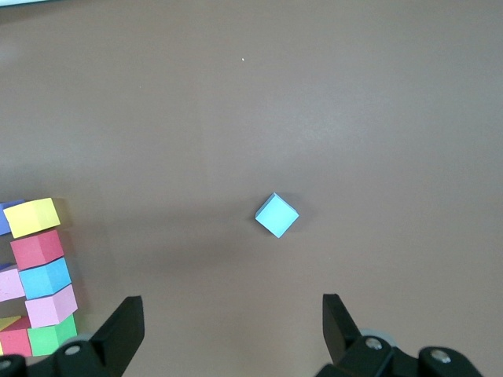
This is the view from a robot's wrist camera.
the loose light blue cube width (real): 68 millimetres
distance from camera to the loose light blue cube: 584 millimetres
